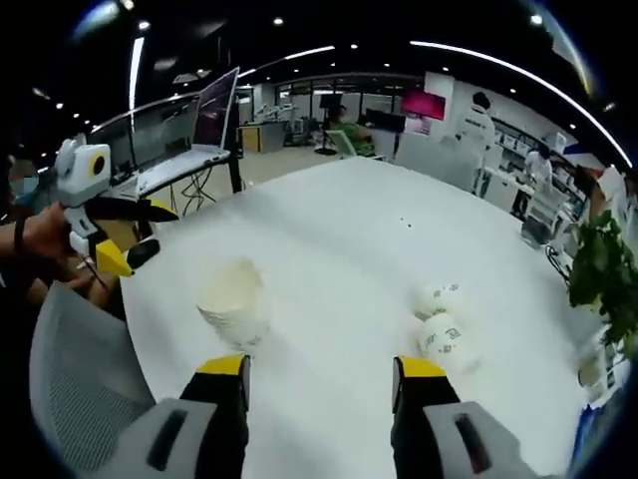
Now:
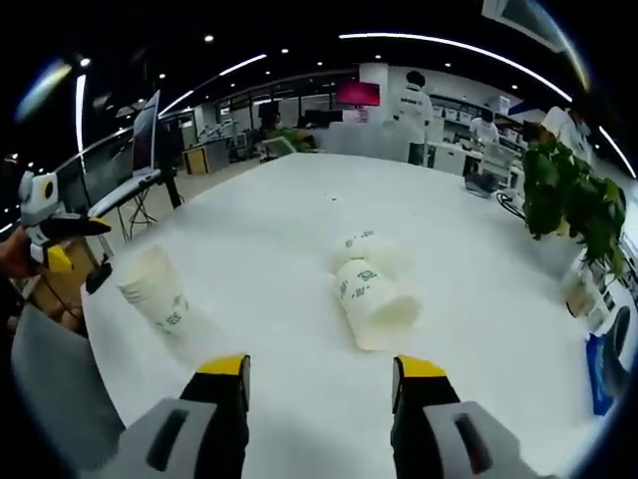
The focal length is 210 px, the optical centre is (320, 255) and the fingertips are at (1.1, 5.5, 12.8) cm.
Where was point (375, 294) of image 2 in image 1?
[458, 354]
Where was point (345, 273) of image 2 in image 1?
[433, 326]
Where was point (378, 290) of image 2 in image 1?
[461, 350]
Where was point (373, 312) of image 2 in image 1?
[454, 369]
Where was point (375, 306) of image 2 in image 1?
[457, 364]
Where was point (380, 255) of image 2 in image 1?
[458, 310]
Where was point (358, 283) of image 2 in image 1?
[446, 340]
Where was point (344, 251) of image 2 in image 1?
[431, 300]
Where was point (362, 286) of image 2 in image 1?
[449, 343]
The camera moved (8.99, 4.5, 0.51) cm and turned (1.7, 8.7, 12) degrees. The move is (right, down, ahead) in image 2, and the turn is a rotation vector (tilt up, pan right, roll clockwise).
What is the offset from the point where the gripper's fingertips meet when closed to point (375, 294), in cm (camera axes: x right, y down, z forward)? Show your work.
Same point in image 1: (458, 354)
Lens distortion: too large to triangulate
Depth ≈ 18.6 cm
Right of the camera ≈ 5.1 cm
Down from the camera ≈ 3.6 cm
From the fingertips = (right, down, depth) - fingertips = (5.1, 3.6, 18.6) - (1.1, 5.5, 12.8) = (4.0, -1.9, 5.8) cm
Would the fingertips close on that exact spot? no
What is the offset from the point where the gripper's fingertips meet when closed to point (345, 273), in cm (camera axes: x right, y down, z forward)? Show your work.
Same point in image 1: (433, 326)
Lens distortion: too large to triangulate
Depth ≈ 22.8 cm
Right of the camera = (x - centre x) × depth / focal length = (345 - 320) × 22.8 / 210 = 2.7 cm
Down from the camera = (y - centre y) × depth / focal length = (273 - 255) × 22.8 / 210 = 2.0 cm
From the fingertips = (right, down, depth) - fingertips = (2.7, 2.0, 22.8) - (1.1, 5.5, 12.8) = (1.6, -3.5, 10.0) cm
Would the fingertips close on that exact spot? no
